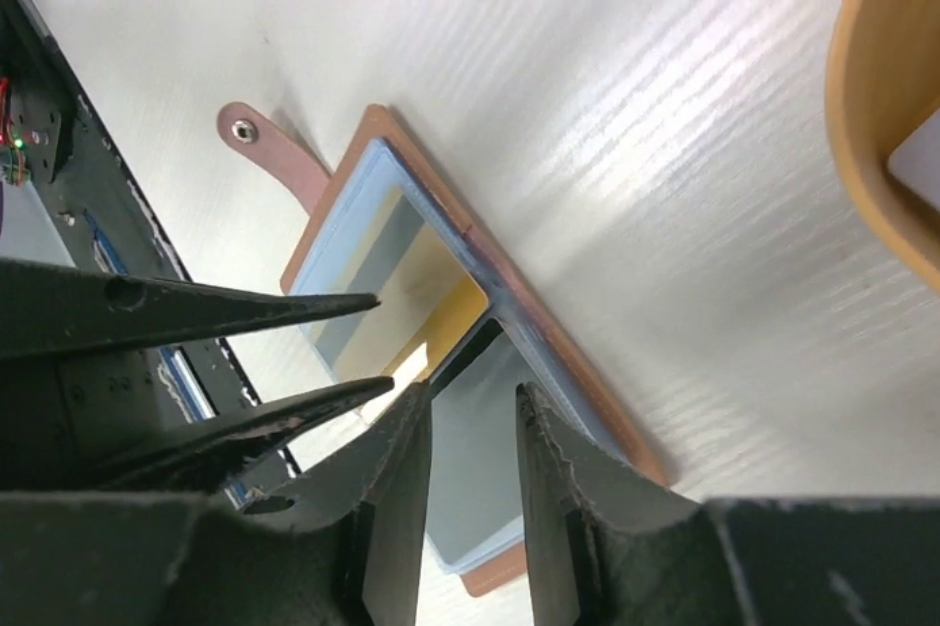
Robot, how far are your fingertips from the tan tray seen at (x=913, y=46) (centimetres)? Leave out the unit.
11.5
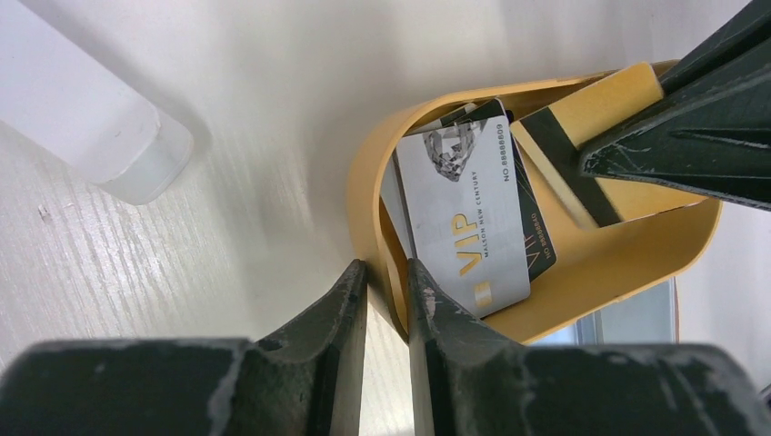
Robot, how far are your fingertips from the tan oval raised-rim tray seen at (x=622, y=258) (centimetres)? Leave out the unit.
13.5
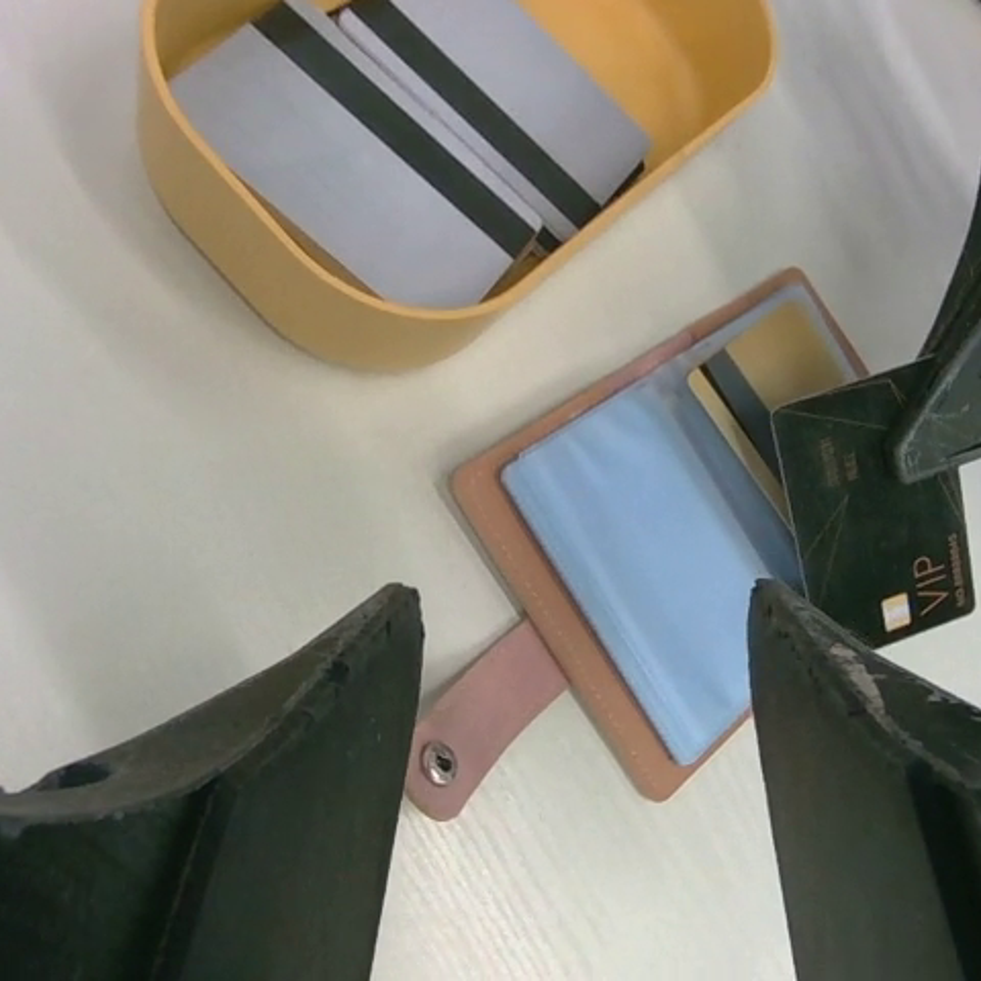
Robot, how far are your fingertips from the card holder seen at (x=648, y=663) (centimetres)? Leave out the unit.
9.5
